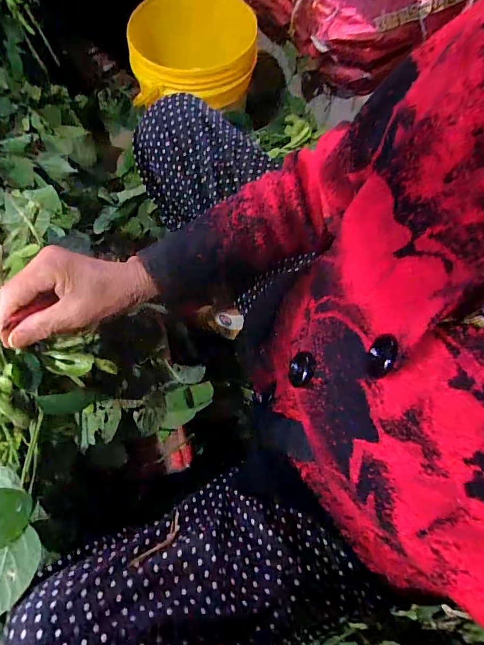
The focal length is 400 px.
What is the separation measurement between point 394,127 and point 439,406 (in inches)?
7.29

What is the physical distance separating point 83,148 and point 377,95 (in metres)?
0.677

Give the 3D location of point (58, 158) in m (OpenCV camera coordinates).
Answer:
(-0.329, -0.294, 0.676)

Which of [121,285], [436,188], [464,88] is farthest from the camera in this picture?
[121,285]

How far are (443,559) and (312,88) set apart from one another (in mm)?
938

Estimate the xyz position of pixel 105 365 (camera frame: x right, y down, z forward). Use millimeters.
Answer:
(-141, 43, 398)

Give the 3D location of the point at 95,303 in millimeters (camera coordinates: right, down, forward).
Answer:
(-120, -16, 314)

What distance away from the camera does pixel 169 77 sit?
70.0 cm

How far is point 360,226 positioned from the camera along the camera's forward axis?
0.284m

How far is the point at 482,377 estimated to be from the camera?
201 millimetres

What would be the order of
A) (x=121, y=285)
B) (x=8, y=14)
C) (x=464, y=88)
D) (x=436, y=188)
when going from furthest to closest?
1. (x=8, y=14)
2. (x=121, y=285)
3. (x=436, y=188)
4. (x=464, y=88)

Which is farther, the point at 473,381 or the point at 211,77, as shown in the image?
the point at 211,77

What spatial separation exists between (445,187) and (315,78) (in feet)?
2.513

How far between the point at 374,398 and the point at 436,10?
0.798m

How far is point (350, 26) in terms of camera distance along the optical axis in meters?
0.679

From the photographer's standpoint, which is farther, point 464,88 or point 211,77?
point 211,77

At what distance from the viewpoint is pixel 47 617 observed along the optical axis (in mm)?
259

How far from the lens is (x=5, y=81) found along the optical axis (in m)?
0.674

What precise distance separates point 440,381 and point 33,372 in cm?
30.1

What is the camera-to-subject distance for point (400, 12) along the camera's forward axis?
709 mm

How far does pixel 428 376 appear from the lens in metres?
0.230

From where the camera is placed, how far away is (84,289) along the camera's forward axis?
1.018 feet

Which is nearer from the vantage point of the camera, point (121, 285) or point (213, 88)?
point (121, 285)
